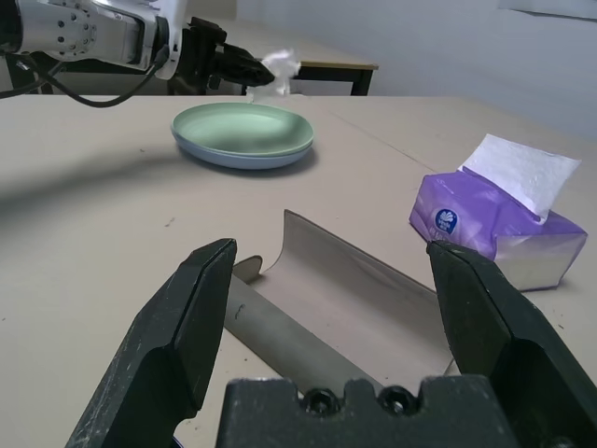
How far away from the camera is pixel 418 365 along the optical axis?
24.1 cm

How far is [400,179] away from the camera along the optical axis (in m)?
0.508

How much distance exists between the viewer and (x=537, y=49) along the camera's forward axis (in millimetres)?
1291

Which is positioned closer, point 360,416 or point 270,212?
point 360,416

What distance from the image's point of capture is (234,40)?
1384 millimetres

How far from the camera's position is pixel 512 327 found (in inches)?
3.12

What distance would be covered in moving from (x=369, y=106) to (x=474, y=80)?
2.951 feet

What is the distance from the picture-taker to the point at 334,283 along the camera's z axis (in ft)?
0.947

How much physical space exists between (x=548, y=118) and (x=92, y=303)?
5.093 ft

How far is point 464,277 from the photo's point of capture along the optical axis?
9.9cm

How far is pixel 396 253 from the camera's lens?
1.157 feet

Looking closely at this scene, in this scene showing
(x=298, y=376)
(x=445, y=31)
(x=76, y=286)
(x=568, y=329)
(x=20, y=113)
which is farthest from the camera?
(x=445, y=31)

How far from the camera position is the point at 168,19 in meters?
0.354

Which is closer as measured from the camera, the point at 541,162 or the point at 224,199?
the point at 541,162

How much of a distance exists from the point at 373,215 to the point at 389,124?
0.395m

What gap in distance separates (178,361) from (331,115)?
2.295 ft

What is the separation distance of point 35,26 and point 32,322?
0.717ft

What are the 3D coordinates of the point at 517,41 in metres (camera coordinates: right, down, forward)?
(0.812, -0.651, 1.336)

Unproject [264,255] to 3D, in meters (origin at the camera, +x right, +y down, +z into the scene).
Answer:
(-0.025, 0.029, 0.316)

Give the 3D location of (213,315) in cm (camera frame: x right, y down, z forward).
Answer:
(-2.2, 2.6, 10.1)

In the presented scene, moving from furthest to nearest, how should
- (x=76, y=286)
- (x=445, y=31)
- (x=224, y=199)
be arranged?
1. (x=445, y=31)
2. (x=224, y=199)
3. (x=76, y=286)

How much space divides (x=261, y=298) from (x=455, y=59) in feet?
5.323

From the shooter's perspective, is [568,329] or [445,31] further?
[445,31]
